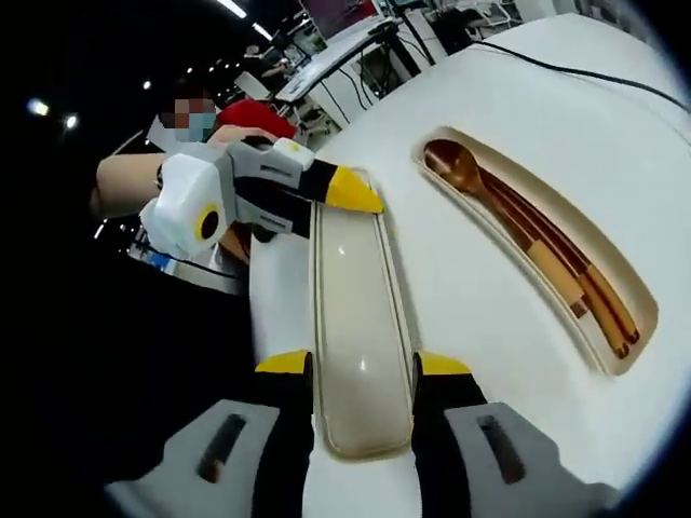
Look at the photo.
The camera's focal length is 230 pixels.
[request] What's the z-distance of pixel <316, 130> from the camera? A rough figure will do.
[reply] 266 centimeters.
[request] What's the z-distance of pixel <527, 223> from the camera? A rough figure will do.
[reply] 12 centimeters.
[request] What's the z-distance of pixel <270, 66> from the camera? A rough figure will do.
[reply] 271 centimeters.
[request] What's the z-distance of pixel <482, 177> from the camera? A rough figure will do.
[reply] 15 centimeters.
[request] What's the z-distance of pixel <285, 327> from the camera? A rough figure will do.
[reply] 23 centimeters.
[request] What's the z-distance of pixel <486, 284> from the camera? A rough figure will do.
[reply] 13 centimeters.
